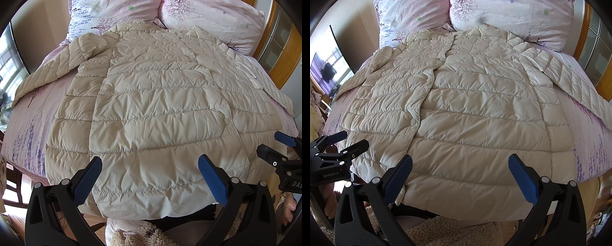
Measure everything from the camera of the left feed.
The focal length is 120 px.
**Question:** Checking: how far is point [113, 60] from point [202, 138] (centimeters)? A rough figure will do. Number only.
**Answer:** 24

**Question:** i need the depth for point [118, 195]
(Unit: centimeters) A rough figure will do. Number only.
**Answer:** 11

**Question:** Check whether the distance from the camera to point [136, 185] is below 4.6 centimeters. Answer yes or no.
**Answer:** No

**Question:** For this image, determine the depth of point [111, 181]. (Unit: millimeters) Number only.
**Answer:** 118

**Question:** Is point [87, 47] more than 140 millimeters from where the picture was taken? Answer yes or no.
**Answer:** Yes

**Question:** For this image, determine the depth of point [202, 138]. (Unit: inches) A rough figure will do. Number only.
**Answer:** 6

